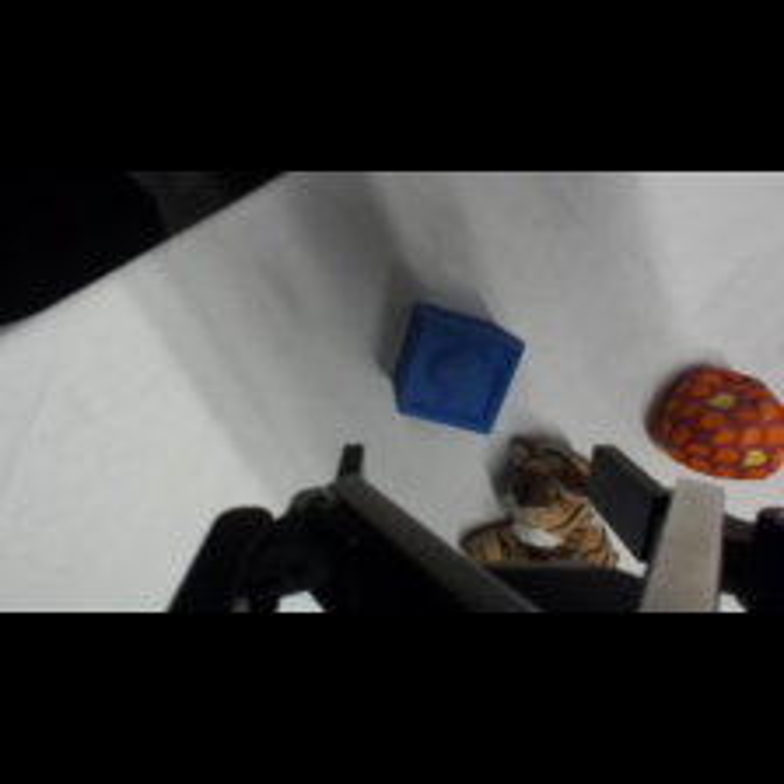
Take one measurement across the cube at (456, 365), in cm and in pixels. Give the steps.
Physical size ≈ 6.0 cm
Endpoints: (441, 421), (471, 316)
Size in pixels = √((471 - 441)² + (421 - 316)²) = 109 px
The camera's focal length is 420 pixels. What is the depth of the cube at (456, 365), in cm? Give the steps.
Depth = focal length × physical size / size in pixels = 420 × 6.0 / 109 = 23.1 cm
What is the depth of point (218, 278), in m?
0.257
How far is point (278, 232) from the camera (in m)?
0.251
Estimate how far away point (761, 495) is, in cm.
32.3
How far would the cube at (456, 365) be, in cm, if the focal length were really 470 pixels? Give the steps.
Depth = focal length × physical size / size in pixels = 470 × 6.0 / 109 = 25.9 cm
